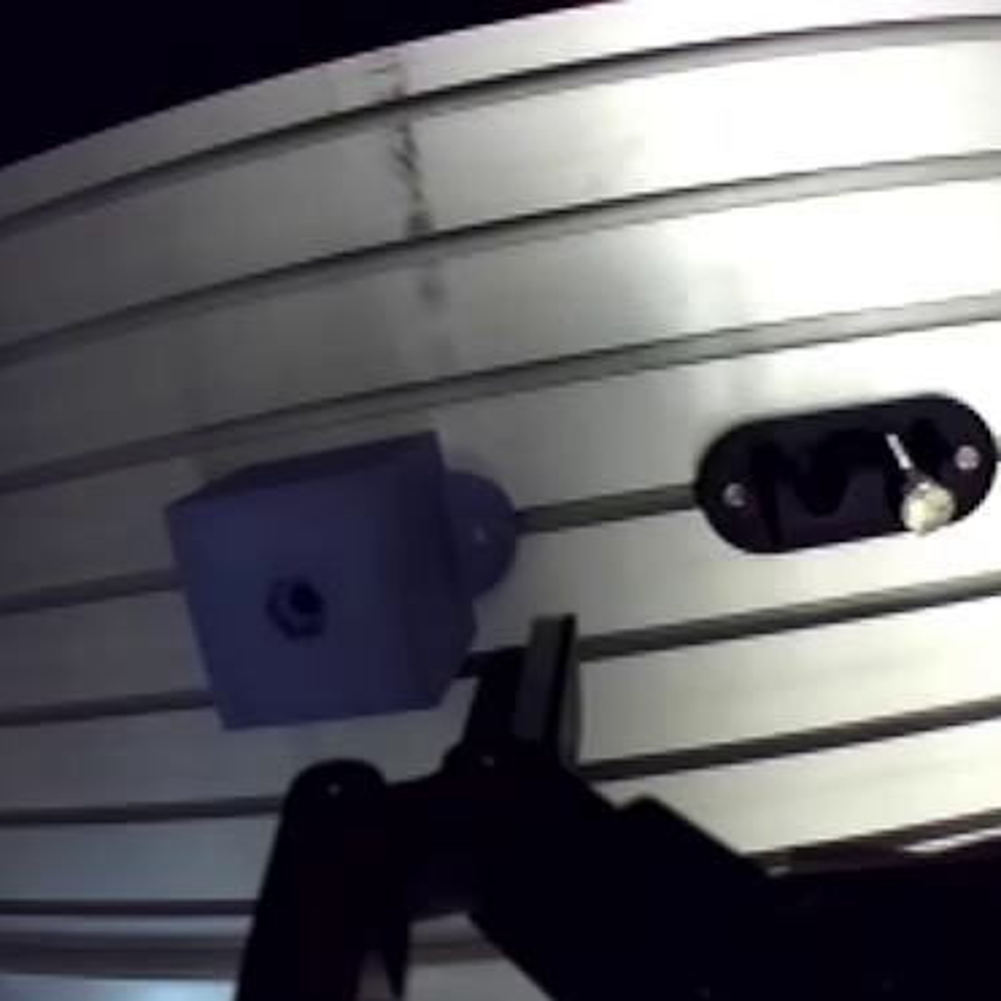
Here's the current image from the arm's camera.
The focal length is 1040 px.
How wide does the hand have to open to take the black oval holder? approximately 4.5 centimeters
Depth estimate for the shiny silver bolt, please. approximately 30.5 centimeters
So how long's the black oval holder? approximately 10.6 centimeters
